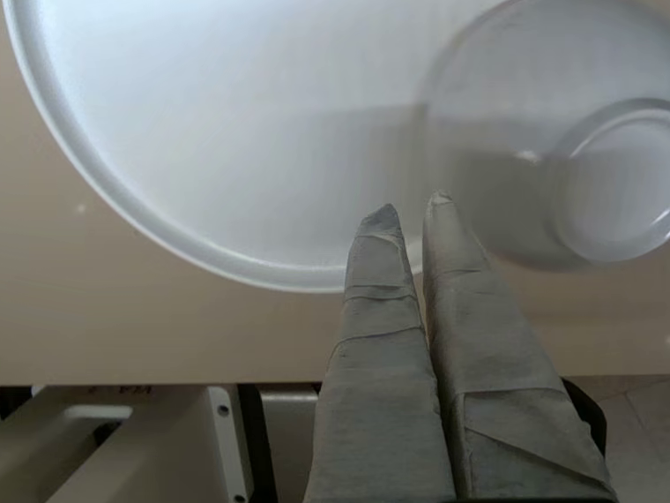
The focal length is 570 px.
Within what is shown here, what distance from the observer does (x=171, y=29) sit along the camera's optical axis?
26.9cm

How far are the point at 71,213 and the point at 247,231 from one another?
0.368ft

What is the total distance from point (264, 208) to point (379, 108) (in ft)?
0.276

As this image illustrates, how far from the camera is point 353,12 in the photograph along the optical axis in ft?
0.808

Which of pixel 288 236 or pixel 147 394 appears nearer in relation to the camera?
pixel 288 236

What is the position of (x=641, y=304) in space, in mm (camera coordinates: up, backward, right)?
(-28, -294, 165)

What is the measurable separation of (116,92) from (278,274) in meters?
0.124

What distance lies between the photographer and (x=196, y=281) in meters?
0.354

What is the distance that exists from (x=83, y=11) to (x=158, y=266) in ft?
0.482

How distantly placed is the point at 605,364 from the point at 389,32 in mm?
219

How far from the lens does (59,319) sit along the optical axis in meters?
0.388

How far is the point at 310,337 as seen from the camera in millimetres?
358

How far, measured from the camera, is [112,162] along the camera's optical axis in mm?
308

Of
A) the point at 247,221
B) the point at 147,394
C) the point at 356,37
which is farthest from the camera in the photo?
the point at 147,394

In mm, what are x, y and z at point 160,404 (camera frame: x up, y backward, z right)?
(-123, -463, -139)

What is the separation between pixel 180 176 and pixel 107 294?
113 mm

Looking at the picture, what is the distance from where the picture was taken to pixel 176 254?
0.316 metres

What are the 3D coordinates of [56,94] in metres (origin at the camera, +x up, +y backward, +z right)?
(0.078, -0.289, -0.137)

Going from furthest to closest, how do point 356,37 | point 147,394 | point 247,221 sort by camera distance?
point 147,394
point 247,221
point 356,37

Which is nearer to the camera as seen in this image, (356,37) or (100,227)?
(356,37)

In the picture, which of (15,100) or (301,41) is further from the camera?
(15,100)

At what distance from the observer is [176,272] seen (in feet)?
1.156

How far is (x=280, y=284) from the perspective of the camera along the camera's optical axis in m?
0.317
